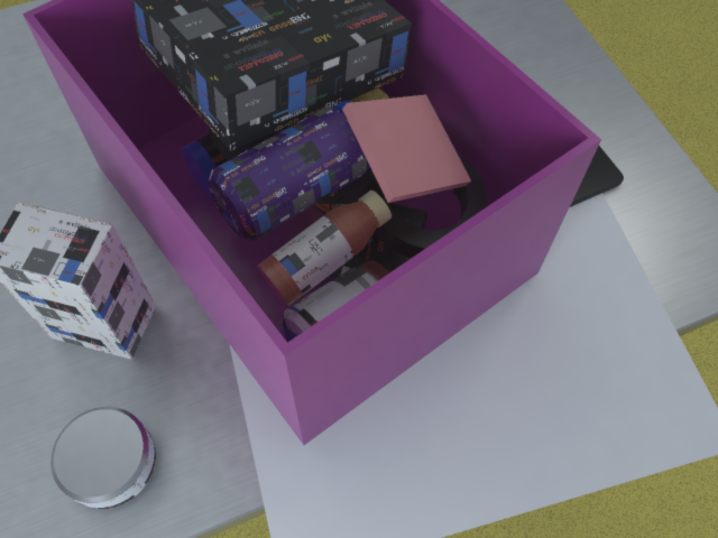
<question>How far into the scene is the point at (20, 271), counting from the camera?</question>
<answer>58.5 centimeters</answer>
<question>Tell me how far it is between the bottle at (323, 247) and the can at (103, 457).</question>
<answer>26.8 centimeters</answer>
<question>If I drew a straight line from the point at (202, 75) to the jar at (287, 173), how long would it be?</question>
<answer>10.3 centimeters</answer>
<question>i need the depth for the point at (154, 265)</question>
<answer>76.7 centimeters</answer>
